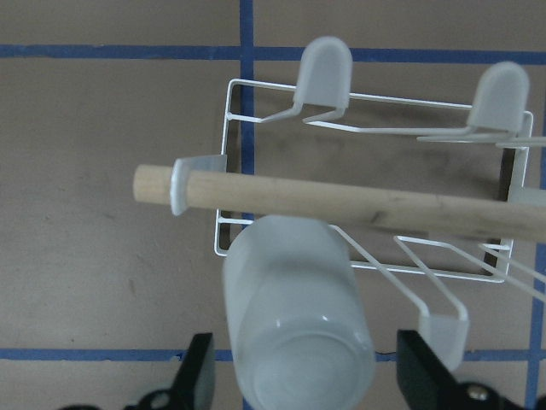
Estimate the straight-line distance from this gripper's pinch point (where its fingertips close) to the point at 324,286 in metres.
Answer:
0.026

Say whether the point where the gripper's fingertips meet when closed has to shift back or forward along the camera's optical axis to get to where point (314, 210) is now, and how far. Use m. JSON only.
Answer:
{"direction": "back", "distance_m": 0.022}

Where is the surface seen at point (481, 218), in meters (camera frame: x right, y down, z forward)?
(0.072, 0.005, 0.137)

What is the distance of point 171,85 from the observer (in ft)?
0.995

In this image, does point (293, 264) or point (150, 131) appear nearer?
point (293, 264)

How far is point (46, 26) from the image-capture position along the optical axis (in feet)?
0.973

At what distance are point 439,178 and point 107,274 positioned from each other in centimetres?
27.6

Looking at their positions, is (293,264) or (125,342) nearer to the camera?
(293,264)

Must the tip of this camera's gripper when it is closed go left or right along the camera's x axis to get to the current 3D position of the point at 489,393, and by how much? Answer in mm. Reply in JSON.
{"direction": "right", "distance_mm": 45}

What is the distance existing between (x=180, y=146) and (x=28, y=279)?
16.4 cm

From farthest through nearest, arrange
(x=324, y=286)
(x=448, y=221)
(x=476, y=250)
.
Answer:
1. (x=476, y=250)
2. (x=324, y=286)
3. (x=448, y=221)

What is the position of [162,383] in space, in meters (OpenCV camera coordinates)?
(-0.094, 0.148, 0.330)

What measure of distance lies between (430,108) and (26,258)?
0.341m

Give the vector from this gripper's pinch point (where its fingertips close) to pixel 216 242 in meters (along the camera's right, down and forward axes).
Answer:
(-0.057, -0.029, 0.148)

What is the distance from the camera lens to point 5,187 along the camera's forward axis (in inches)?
12.19

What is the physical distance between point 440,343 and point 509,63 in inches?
9.73

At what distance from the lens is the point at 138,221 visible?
31.5 cm

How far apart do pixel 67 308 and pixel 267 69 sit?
0.816 feet

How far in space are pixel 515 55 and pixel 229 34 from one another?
22.0cm

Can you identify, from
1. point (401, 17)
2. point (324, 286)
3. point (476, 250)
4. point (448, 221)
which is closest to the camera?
point (448, 221)

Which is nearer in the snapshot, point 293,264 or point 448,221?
point 448,221

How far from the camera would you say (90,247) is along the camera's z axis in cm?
31.6

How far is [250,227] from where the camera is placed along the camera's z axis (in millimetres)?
220

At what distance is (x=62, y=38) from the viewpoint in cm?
29.8

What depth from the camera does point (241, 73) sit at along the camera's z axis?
30.3cm

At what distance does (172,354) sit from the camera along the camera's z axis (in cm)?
32.8

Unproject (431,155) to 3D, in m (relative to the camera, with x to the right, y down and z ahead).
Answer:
(0.123, -0.039, 0.313)
